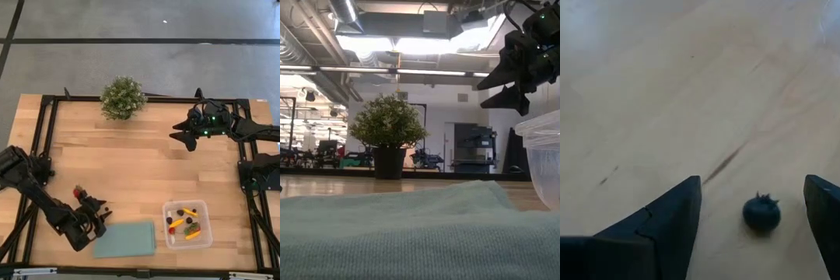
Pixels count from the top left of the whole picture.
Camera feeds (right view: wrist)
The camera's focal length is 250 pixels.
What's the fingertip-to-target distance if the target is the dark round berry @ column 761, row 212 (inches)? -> My estimate: 0.6 inches.
